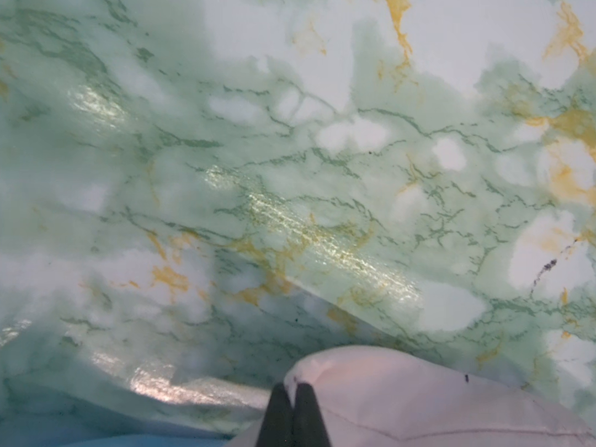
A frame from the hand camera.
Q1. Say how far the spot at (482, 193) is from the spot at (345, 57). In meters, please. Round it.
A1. Straight line: 0.09 meters.

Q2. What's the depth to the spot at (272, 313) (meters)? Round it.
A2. 0.15 meters, roughly.

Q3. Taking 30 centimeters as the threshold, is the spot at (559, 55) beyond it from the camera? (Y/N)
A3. N

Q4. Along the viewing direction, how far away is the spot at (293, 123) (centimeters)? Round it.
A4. The spot at (293, 123) sits about 13 centimeters away.

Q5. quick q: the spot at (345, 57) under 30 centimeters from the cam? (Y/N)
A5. Y

